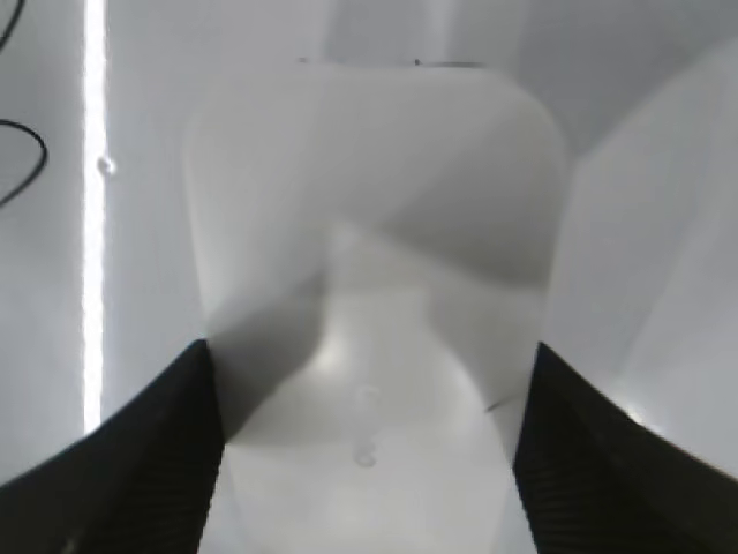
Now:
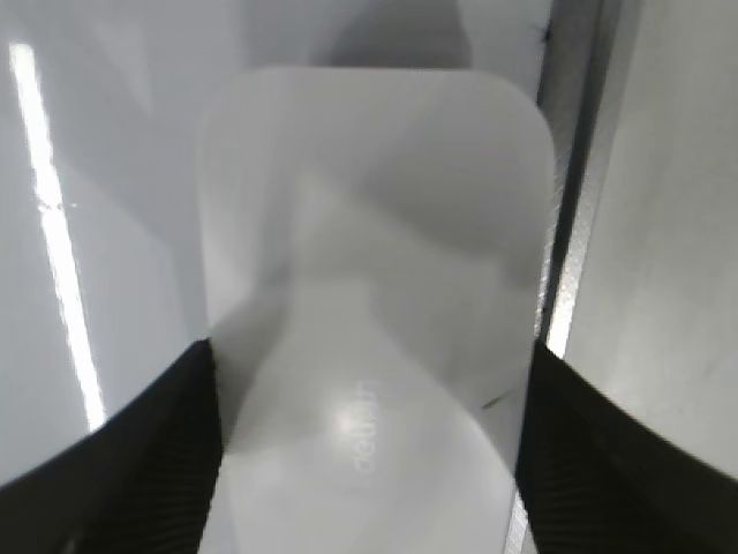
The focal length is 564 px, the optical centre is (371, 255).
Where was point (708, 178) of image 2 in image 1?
out of view
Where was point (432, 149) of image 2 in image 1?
out of view
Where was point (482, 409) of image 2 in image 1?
moved
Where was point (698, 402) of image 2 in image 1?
out of view
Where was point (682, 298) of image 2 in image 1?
out of view
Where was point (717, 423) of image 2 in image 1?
out of view
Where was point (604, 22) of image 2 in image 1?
out of view
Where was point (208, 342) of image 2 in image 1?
on the gripper
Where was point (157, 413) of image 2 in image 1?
on the gripper
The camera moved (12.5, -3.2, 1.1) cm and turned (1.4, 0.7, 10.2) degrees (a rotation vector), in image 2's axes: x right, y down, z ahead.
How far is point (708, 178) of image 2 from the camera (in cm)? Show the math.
In image 1: out of view, so can't triangulate
Depth ≈ 14.2 cm
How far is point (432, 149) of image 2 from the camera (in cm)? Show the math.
In image 1: out of view, so can't triangulate
Depth ≈ 9.7 cm
